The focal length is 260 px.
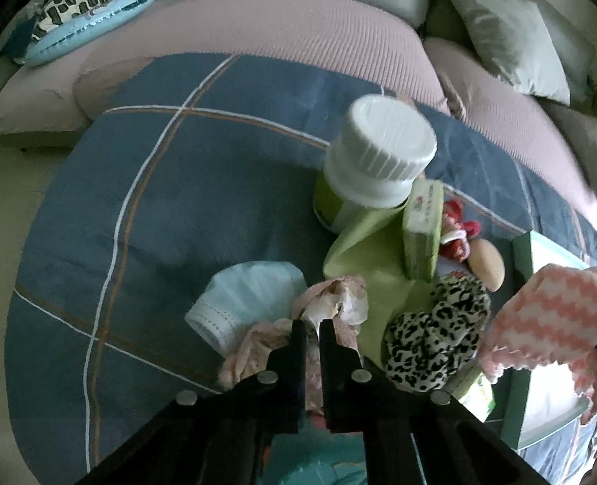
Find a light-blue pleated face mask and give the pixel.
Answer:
[247,300]

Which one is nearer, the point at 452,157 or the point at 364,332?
the point at 364,332

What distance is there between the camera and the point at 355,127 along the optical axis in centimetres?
10.9

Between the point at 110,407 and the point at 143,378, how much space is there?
0.04 m

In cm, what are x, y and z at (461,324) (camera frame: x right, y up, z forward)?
(9.9, -4.8, 12.8)

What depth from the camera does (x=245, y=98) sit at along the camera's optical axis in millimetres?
223

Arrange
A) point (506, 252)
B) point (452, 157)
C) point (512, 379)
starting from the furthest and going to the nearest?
point (452, 157) → point (506, 252) → point (512, 379)

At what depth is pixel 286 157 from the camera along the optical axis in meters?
0.20

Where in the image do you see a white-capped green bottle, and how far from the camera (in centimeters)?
(377, 158), 10.9 centimeters

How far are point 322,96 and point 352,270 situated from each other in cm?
19.0

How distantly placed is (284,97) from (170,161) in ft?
0.42

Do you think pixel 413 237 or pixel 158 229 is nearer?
pixel 413 237

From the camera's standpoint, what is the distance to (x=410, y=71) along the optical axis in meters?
0.33

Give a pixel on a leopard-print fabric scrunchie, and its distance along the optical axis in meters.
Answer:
(435, 342), 0.130 meters

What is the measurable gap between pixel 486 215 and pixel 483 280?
8.2 cm

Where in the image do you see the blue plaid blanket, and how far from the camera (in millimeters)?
(176, 191), 176 millimeters

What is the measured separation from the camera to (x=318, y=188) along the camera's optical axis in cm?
16.9

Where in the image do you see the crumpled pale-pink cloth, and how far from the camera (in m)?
(335, 304), 0.136 m

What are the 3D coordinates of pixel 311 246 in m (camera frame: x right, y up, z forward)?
(0.009, -0.003, 0.180)

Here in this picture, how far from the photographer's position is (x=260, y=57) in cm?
26.6

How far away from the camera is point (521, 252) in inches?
7.56

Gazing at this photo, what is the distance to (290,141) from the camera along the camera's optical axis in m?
0.21
